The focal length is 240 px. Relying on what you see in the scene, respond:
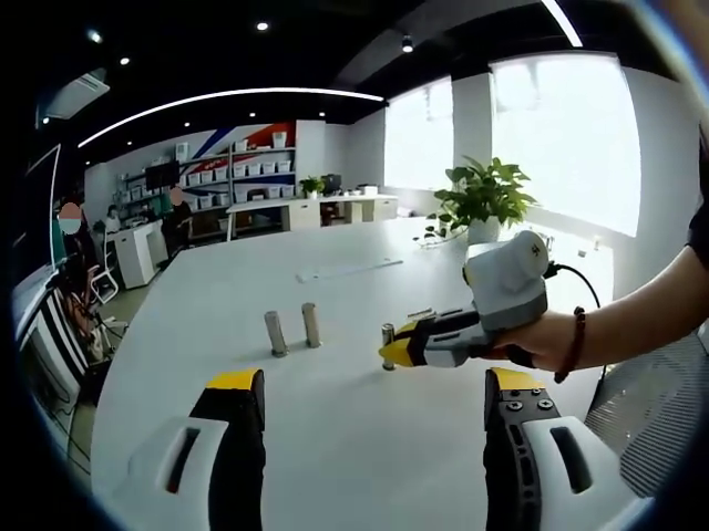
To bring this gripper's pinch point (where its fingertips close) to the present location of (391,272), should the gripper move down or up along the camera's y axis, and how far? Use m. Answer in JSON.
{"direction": "up", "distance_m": 0.051}

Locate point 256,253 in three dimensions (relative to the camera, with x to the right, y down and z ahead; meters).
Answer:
(-0.399, -0.056, 0.758)

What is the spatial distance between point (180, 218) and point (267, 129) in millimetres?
2904

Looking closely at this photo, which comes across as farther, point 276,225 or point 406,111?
point 276,225

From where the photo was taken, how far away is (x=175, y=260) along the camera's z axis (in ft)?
2.30

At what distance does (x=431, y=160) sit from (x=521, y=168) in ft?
5.16

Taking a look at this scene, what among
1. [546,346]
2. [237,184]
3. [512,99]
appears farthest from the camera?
[237,184]

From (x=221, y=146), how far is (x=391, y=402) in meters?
5.86

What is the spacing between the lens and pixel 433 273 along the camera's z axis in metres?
0.59

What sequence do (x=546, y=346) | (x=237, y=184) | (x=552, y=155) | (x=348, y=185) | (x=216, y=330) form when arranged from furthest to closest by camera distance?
(x=348, y=185) → (x=237, y=184) → (x=552, y=155) → (x=216, y=330) → (x=546, y=346)

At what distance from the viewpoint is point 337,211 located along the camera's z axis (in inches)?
157.43

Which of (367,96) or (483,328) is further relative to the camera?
(367,96)

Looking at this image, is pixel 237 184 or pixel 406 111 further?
pixel 237 184

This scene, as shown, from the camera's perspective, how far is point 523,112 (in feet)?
5.84

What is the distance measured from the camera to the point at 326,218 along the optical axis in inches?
152.31

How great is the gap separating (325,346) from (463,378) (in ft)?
0.66

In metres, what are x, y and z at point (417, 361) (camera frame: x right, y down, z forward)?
(0.050, 0.096, 0.229)

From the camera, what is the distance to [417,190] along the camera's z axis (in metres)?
3.72

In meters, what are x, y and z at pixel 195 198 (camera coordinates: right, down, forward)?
(-3.767, -1.539, 3.870)

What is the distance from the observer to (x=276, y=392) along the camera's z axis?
0.24 meters

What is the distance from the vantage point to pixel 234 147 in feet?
13.12

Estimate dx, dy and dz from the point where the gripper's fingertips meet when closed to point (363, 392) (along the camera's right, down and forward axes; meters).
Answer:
(-0.010, 0.087, 0.135)

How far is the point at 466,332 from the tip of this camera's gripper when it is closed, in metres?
0.12

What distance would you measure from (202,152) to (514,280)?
5995 mm

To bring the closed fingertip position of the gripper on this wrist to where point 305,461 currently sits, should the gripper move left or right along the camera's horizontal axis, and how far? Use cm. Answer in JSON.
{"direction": "left", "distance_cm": 6.4}

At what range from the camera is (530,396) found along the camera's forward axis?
0.07m

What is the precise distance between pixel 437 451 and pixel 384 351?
0.13 m
